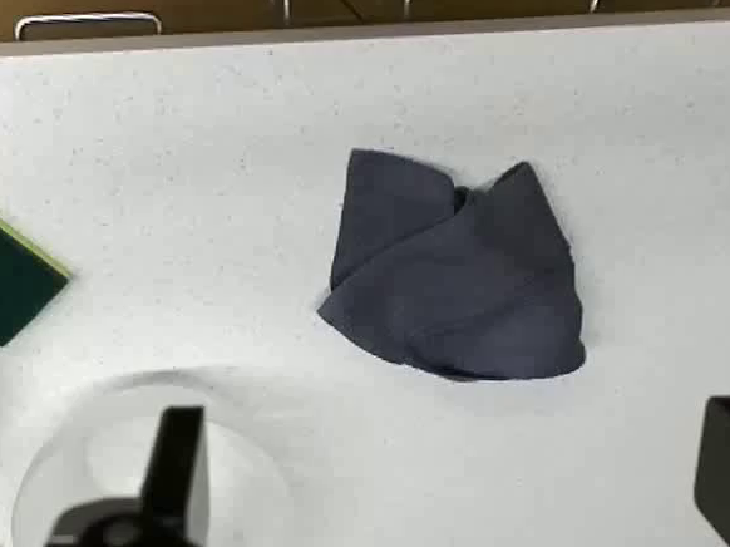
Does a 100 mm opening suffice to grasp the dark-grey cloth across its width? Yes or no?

no

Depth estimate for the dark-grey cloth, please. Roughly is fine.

The z-distance from the camera to the dark-grey cloth is 640 mm.

